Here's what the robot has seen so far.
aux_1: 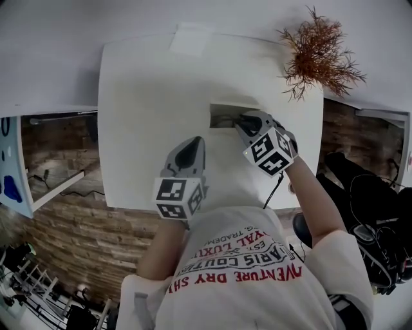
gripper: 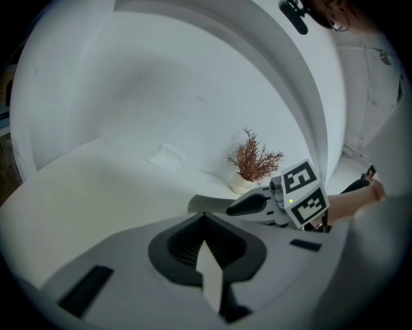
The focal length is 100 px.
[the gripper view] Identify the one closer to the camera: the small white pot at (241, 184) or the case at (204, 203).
the case
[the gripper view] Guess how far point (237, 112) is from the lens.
0.385 meters
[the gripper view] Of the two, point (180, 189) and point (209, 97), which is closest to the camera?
point (180, 189)
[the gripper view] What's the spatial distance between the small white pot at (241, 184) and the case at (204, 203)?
0.248 meters
